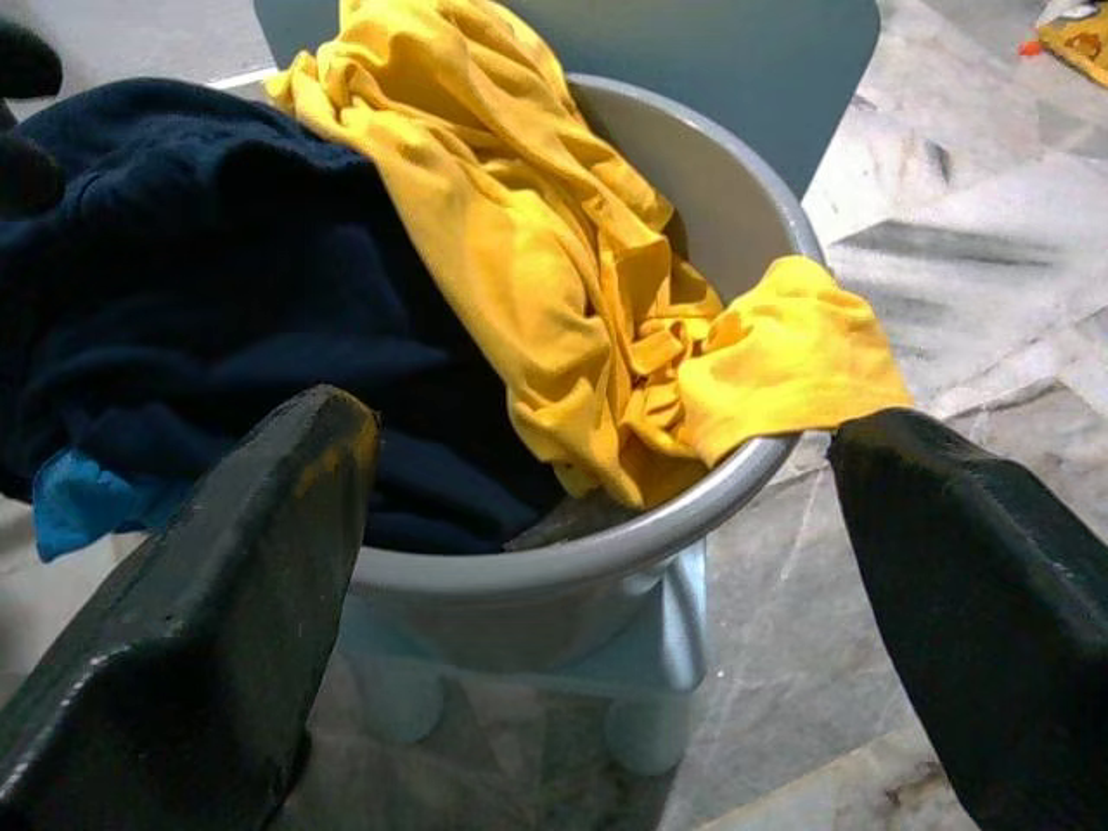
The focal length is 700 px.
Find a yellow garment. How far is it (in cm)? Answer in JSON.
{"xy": [636, 381], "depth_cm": 37.4}
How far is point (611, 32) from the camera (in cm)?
41.0
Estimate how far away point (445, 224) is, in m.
0.285
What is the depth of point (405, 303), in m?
0.275
